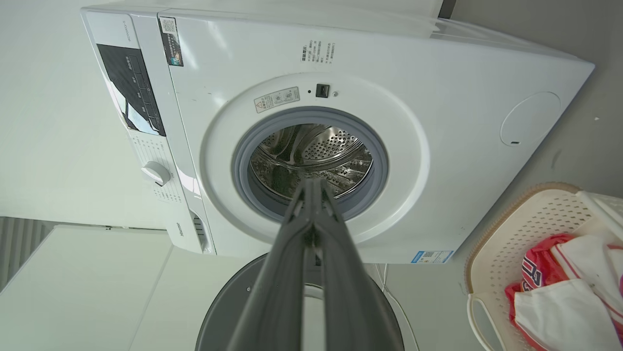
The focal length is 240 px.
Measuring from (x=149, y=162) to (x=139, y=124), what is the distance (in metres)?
0.09

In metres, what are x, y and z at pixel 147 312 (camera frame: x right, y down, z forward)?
(-0.813, 0.712, 1.188)

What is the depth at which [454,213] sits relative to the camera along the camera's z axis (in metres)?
0.59

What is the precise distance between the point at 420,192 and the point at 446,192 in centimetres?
6.0

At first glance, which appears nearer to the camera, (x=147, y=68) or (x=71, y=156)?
(x=147, y=68)

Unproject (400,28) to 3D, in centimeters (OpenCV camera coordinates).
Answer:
(15.3, -23.9, 39.7)

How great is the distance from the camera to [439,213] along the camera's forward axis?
0.59m

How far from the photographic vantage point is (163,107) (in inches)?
16.32

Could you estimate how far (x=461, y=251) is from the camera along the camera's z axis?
72.0 cm

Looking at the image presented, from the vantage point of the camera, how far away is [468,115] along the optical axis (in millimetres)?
425

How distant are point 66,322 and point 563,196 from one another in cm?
190.3

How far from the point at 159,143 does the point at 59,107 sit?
998 millimetres

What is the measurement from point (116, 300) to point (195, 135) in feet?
4.36

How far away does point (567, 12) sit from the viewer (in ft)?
1.45

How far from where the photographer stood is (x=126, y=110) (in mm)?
431

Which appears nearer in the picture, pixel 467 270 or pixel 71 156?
pixel 467 270

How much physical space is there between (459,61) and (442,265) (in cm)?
70.3

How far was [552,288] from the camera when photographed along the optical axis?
0.38m

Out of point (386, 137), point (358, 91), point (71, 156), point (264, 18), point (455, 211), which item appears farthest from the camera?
point (71, 156)

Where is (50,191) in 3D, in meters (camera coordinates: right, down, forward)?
(-1.500, 0.115, 1.348)

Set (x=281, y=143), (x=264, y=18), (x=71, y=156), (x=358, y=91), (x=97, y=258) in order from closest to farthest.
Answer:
(x=264, y=18)
(x=358, y=91)
(x=281, y=143)
(x=71, y=156)
(x=97, y=258)

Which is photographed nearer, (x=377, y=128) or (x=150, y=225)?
(x=377, y=128)

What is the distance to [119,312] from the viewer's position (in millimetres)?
1180
